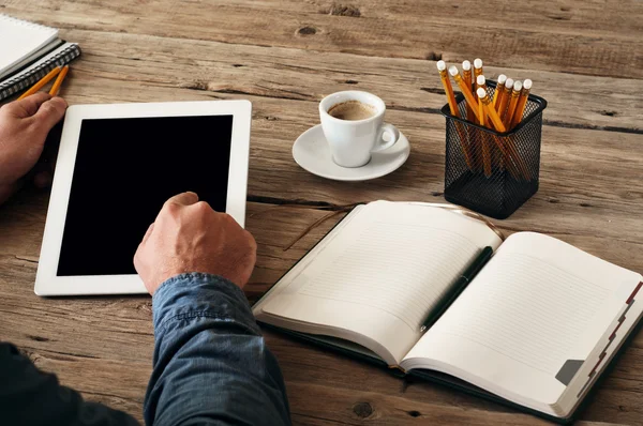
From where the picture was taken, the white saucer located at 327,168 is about 134 cm away.
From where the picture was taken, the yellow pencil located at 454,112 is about 125 cm away.
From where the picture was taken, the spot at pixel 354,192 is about 132 cm away.
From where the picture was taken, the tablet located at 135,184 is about 127 cm away.
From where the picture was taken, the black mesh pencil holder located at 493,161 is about 125 cm away.
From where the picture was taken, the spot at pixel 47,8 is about 171 cm away.
